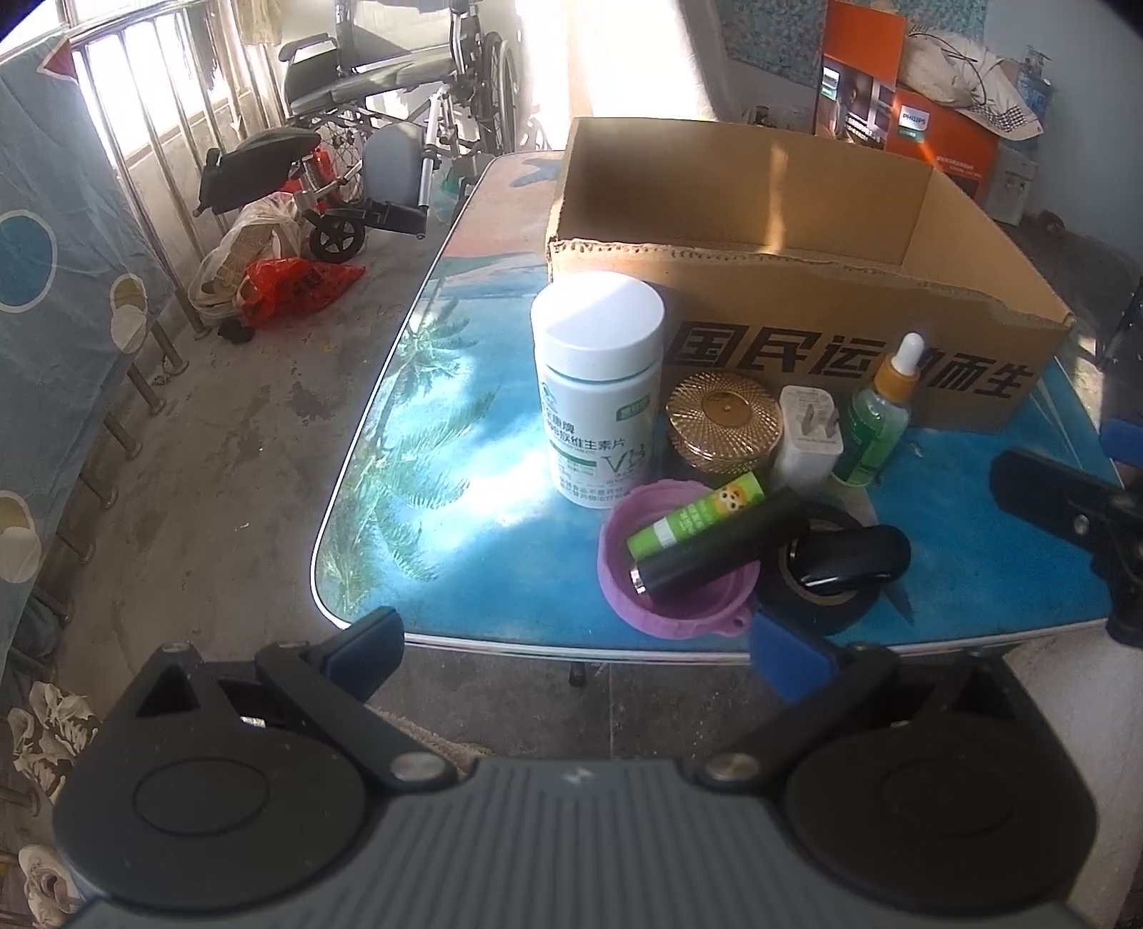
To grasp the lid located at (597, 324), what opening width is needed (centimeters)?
Probably around 5.0 cm.
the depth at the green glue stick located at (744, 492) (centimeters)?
Estimated at 23.1 cm.
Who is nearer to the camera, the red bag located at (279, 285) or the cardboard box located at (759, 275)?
The nearer one is the cardboard box.
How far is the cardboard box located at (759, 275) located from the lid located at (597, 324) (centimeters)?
It comes to 8.9 cm.
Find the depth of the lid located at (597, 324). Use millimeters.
About 197 mm from the camera.
